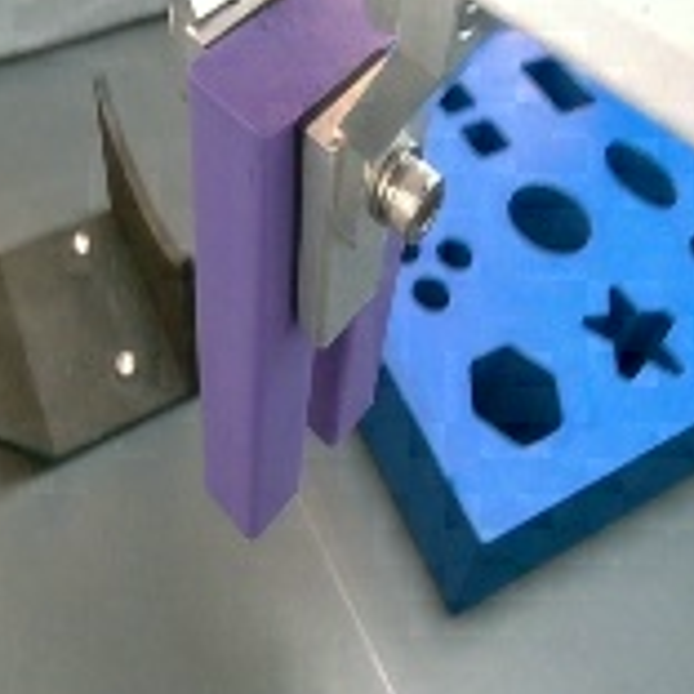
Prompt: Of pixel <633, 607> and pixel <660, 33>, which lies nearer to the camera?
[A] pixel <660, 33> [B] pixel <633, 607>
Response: [A] pixel <660, 33>

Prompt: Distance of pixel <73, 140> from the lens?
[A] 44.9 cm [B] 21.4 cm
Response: [A] 44.9 cm

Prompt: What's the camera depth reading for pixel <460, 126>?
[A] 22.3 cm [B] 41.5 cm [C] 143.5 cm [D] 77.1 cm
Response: [B] 41.5 cm

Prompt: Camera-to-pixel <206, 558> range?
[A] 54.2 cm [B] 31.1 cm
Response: [B] 31.1 cm

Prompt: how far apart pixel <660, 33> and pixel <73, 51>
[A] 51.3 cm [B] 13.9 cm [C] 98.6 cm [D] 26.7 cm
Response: [A] 51.3 cm

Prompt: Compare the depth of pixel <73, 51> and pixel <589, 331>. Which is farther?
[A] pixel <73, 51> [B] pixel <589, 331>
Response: [A] pixel <73, 51>

